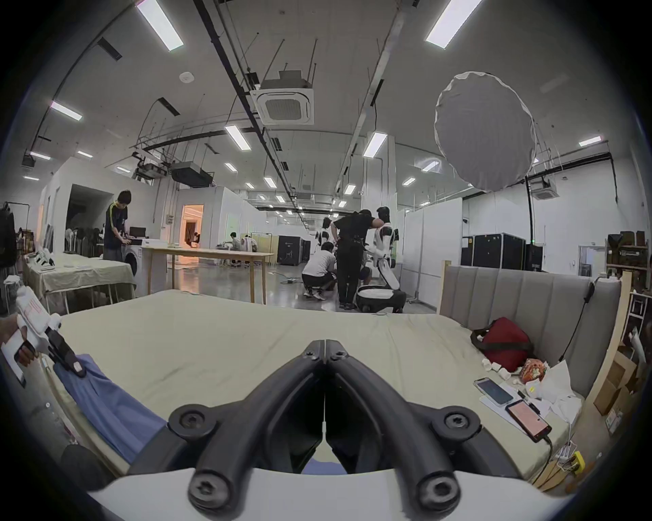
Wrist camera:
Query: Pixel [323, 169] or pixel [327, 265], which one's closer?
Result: Pixel [327, 265].
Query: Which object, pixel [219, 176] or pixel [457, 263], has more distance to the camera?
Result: Pixel [219, 176].
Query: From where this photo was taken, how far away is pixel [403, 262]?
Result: 3.99 meters.
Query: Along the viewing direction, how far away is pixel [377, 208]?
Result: 5.98 meters.
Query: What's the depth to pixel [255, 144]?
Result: 5.73 meters.
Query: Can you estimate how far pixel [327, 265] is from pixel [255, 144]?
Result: 5.50 meters.
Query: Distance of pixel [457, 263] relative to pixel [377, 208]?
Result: 4.04 meters.
